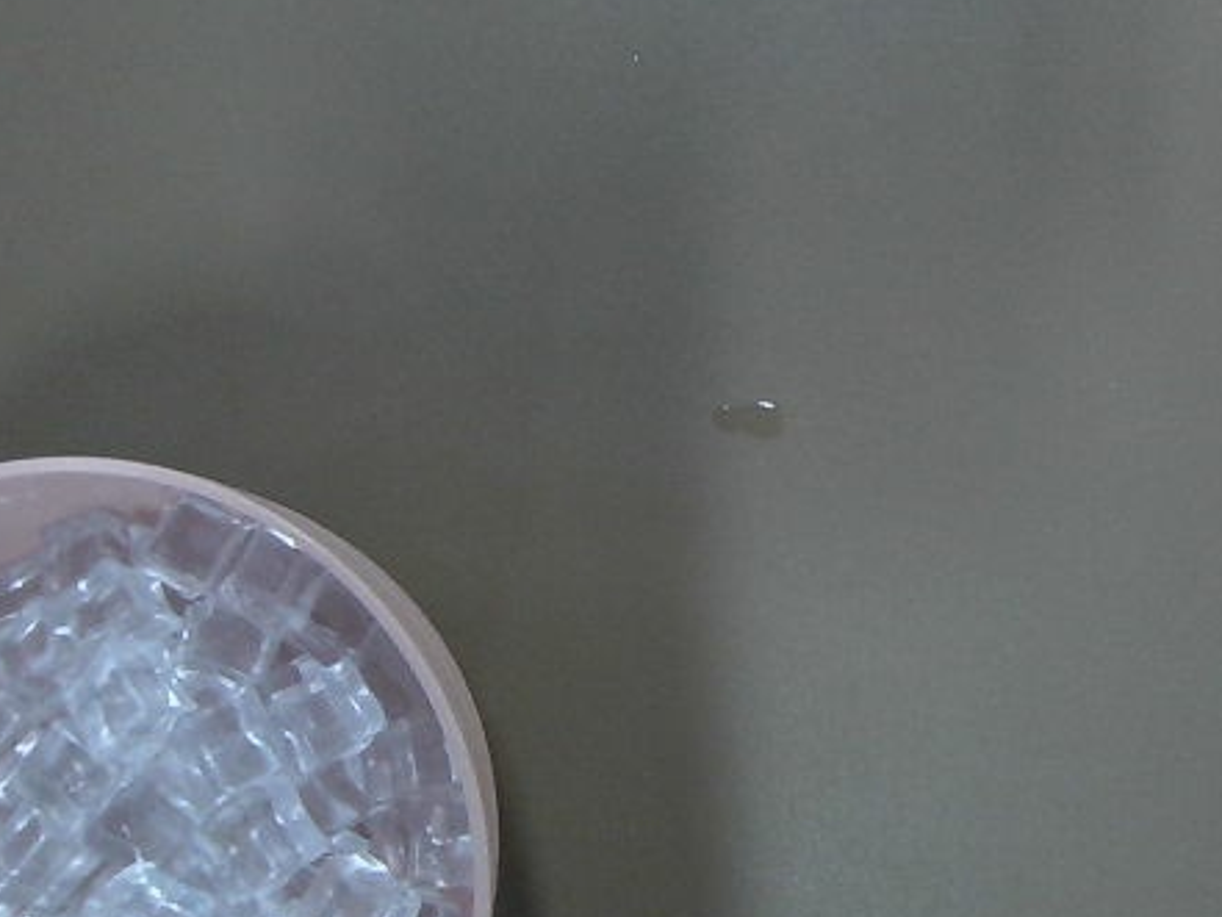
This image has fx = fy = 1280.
1. Camera distance of the ice at (325, 713)? No need to be exact.
342 mm
2. I'm about to grab the ice at (325, 713). How wide is it? No need to be exact.
25 mm
